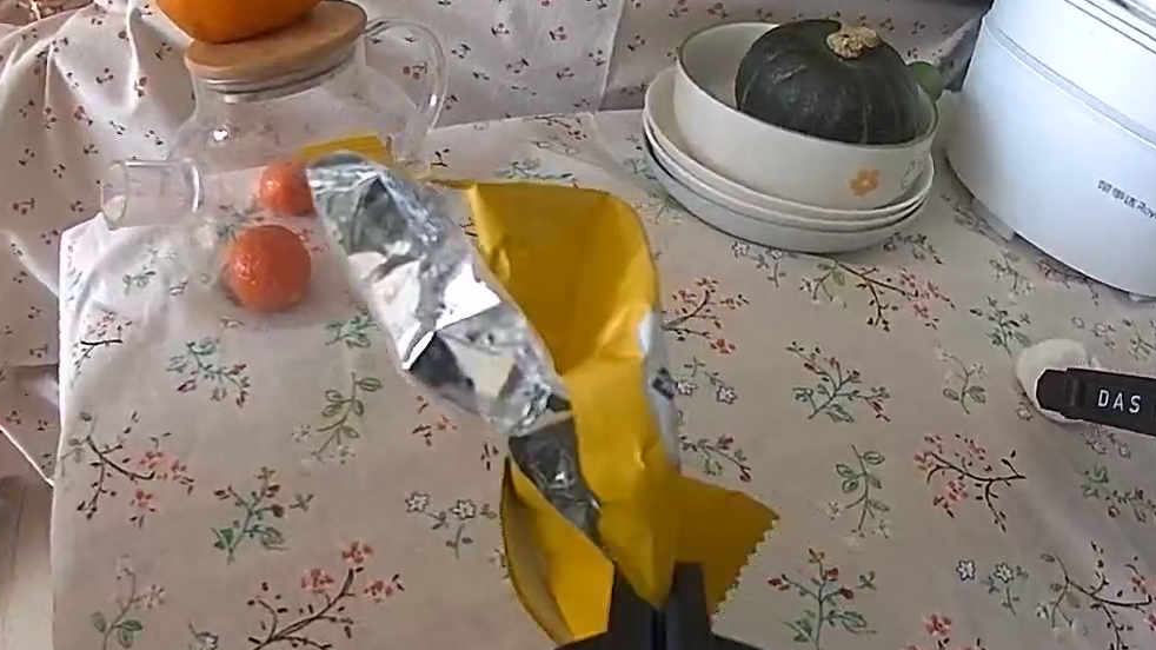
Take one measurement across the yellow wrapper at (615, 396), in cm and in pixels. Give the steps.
Actual size ≈ 7.0 cm
Opposite edges: (578, 188), (652, 604)
Apparent size = √((652 - 578)² + (604 - 188)²) = 423 px
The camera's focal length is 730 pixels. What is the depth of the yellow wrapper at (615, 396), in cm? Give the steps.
Depth = focal length × actual size / apparent size = 730 × 7.0 / 423 = 12.1 cm
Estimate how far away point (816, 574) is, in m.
0.26
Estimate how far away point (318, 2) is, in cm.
25.9
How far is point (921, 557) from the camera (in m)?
0.27
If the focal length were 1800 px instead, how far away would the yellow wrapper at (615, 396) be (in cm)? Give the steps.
Depth = focal length × actual size / apparent size = 1800 × 7.0 / 423 = 29.8 cm
